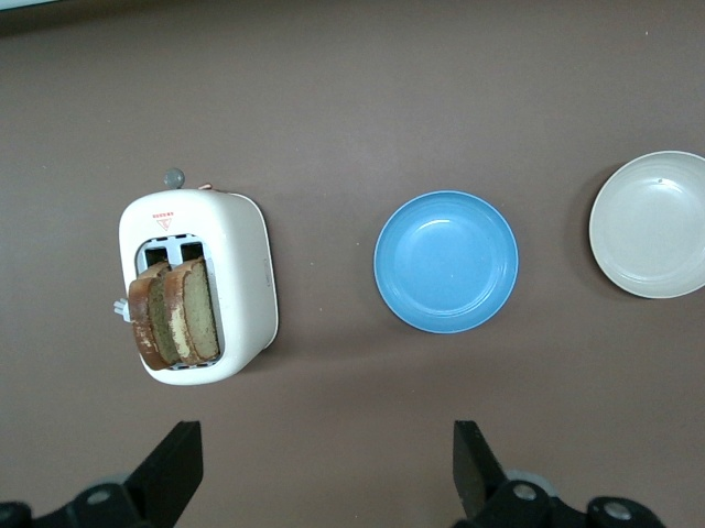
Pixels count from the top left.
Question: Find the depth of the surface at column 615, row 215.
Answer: I'd say 23.1in.

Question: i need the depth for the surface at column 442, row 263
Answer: 24.0in or so.

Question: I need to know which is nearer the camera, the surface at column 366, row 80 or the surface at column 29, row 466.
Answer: The closer one is the surface at column 366, row 80.

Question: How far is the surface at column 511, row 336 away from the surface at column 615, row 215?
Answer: Approximately 8.7in.

